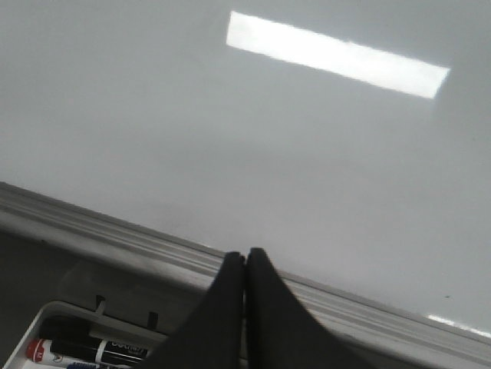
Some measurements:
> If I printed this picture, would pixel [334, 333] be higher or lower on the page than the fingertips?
In the picture, pixel [334, 333] appears lower than the fingertips.
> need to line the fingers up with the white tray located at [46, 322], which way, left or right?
Left, that's it.
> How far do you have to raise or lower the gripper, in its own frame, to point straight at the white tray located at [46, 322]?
Move the gripper 0.126 m down.
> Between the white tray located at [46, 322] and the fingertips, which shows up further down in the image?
The white tray located at [46, 322] is further down in the image.
